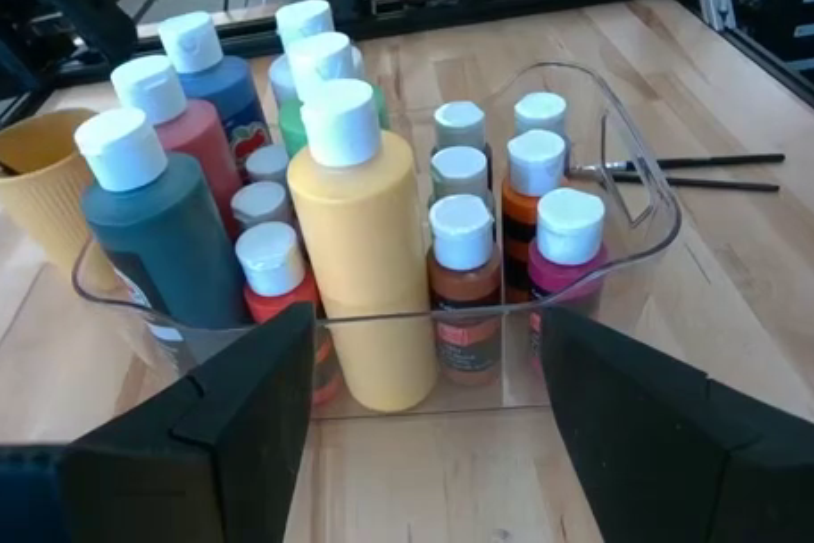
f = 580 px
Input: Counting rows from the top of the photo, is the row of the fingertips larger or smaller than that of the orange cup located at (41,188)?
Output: larger
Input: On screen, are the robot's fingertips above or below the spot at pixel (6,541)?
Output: above
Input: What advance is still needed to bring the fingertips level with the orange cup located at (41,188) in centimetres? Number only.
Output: 21.1
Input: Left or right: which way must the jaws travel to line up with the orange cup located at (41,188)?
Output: left
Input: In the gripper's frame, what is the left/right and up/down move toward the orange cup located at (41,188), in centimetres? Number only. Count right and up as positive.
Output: (-19.8, -3.4)
